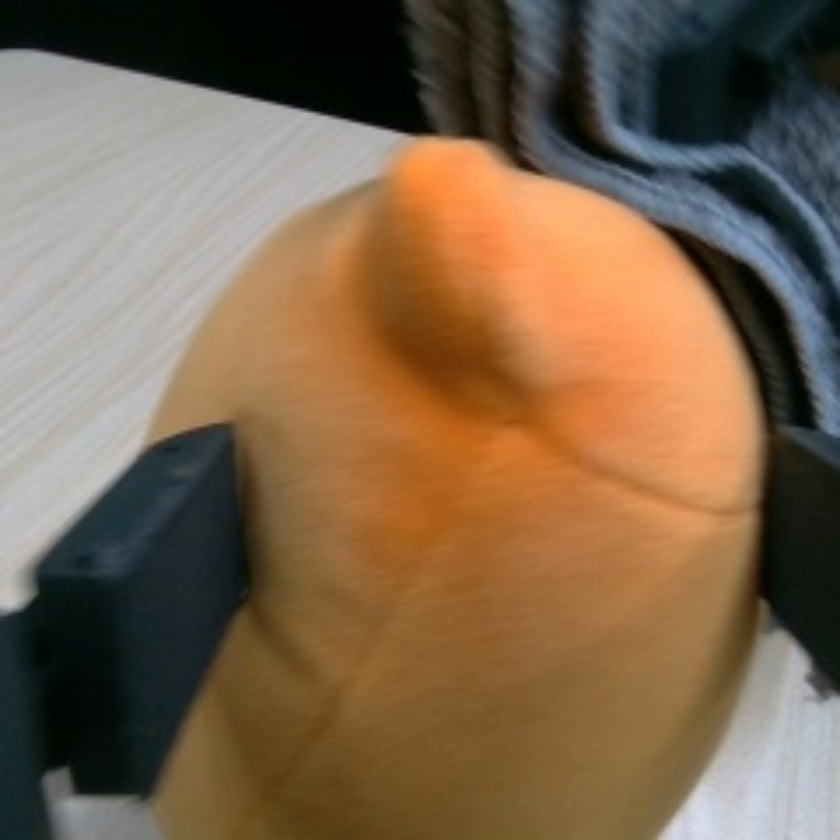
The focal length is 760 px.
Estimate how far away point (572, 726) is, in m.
0.081
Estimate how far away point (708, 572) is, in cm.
8.3
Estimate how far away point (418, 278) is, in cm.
9.0
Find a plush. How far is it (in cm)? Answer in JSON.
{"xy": [467, 358], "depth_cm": 7.9}
